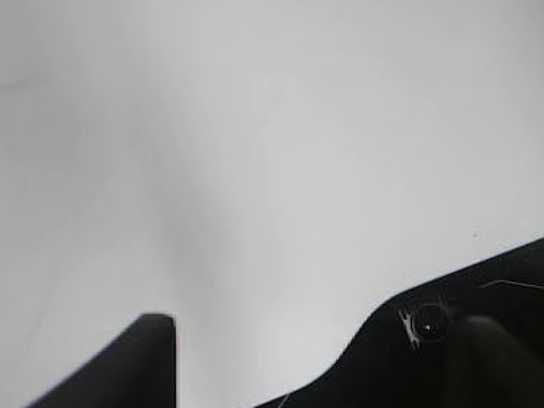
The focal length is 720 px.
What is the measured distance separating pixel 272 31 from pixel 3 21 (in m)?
0.138

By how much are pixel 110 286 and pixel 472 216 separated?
19.5 centimetres

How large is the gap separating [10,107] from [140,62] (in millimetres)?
69

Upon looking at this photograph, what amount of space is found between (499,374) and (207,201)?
295 mm

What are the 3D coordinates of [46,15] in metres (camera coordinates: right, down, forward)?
(-0.116, -0.097, 0.384)

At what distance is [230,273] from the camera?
0.380 m

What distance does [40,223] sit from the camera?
377 millimetres

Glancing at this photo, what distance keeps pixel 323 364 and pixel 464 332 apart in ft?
0.904

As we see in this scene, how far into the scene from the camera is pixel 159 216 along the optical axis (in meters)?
0.380

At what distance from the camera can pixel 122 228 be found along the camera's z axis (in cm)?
37.9

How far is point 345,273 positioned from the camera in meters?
0.382

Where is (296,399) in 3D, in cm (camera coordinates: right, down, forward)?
(3.5, 27.8, 101.8)

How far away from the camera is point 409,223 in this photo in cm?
38.4

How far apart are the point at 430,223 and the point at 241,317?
0.370 ft

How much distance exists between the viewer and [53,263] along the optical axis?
37.6cm

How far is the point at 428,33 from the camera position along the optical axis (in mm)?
392

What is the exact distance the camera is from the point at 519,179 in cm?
38.8

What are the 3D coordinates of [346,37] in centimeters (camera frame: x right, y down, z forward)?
(4.0, -8.9, 38.8)
